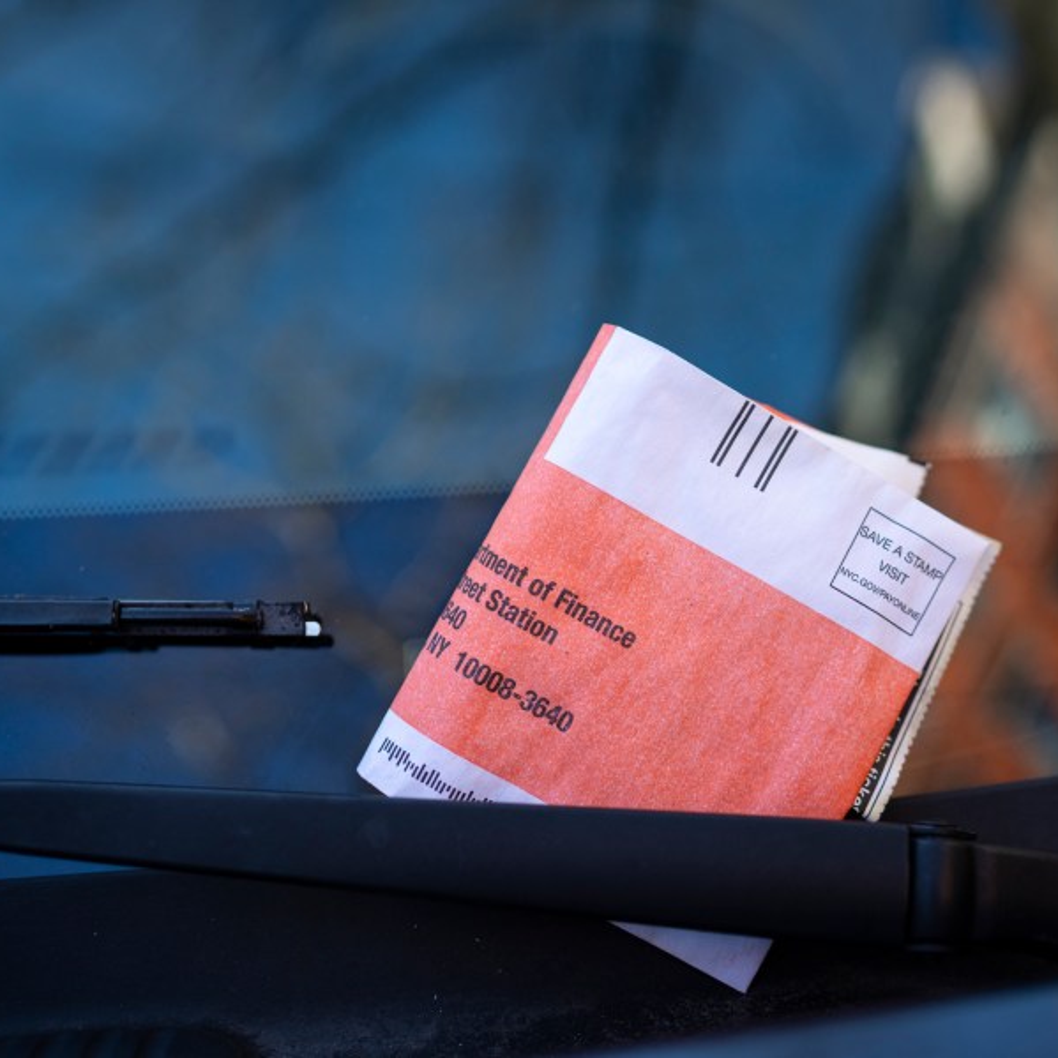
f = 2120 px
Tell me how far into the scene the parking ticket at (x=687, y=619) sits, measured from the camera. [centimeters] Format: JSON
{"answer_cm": 42.5}
